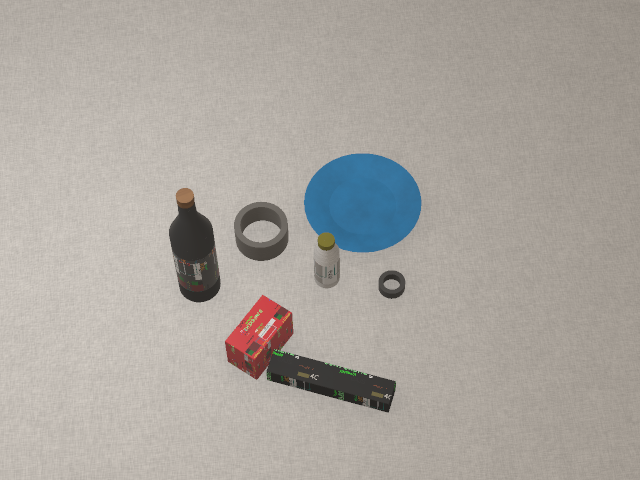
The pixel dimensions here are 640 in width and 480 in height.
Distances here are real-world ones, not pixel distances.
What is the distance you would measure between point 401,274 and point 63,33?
88.4cm

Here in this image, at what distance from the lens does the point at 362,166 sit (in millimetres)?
2840

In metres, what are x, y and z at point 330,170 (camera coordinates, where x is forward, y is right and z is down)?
(2.833, 0.020, -0.132)

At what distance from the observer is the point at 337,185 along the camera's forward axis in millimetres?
2826

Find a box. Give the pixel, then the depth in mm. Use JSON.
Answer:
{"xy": [331, 380], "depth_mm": 2583}

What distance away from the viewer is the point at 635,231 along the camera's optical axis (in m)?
2.77

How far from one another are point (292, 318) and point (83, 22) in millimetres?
839

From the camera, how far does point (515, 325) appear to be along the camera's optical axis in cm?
267.3

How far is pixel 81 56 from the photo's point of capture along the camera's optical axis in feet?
9.84

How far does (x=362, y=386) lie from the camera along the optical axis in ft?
8.45

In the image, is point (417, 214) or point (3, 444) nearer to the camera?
point (3, 444)

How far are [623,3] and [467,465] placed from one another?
1.07 m

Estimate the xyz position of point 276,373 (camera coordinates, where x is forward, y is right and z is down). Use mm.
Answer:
(2591, -76, 232)

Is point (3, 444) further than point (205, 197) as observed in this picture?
No

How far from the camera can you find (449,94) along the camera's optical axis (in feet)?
9.63

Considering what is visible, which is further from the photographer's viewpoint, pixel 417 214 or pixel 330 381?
pixel 417 214

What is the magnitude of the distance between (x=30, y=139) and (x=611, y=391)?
120.1 cm

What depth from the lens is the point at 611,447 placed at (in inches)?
100.41
